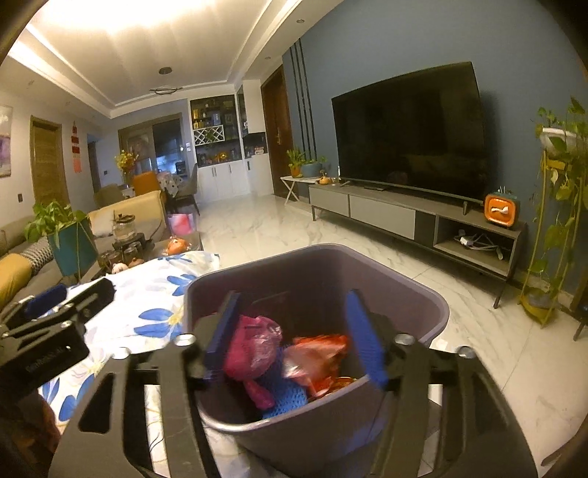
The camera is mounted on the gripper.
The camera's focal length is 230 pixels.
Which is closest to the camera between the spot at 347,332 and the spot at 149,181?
the spot at 347,332
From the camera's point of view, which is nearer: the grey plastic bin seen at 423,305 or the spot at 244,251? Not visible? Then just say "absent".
the grey plastic bin seen at 423,305
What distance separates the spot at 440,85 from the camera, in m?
approx. 0.88 metres
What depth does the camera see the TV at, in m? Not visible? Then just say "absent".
approx. 1.26 metres
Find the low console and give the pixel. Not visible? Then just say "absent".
404,217
